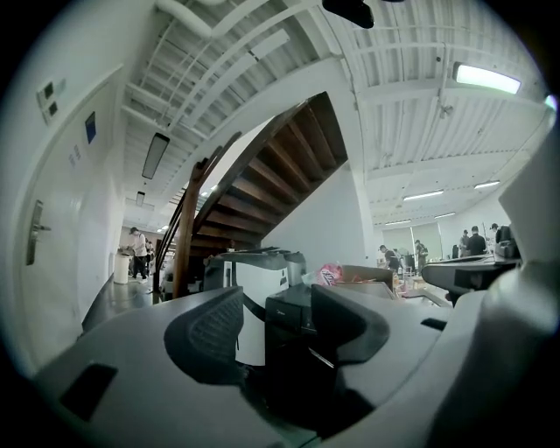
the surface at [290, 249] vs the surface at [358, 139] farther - the surface at [290, 249]
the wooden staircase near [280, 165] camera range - 1.56 m
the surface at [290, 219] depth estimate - 2.35 m
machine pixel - [289, 329]
